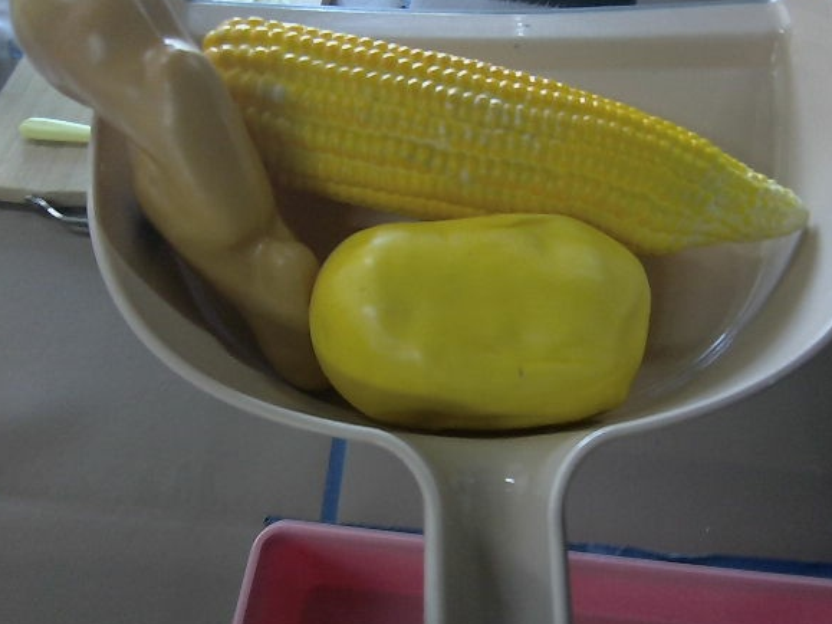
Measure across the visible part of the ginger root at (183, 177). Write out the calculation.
True size ~ 3.3 cm
Opposite edges: (144, 207), (245, 131)
Apparent size = sqrt((245 - 144)**2 + (207 - 131)**2) = 126 px
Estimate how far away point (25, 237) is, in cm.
50.3
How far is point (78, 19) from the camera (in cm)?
14.3
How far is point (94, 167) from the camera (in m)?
0.17
